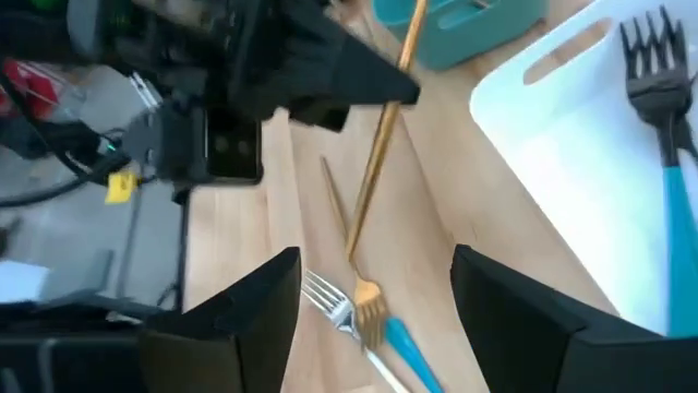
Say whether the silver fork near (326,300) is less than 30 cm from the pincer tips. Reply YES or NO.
YES
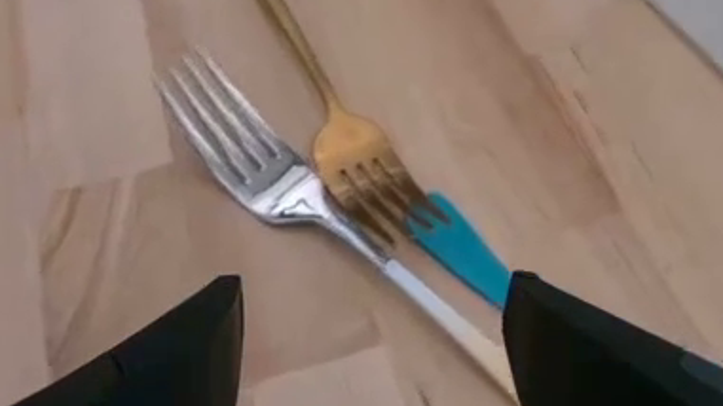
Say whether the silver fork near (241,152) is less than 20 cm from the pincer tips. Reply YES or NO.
YES
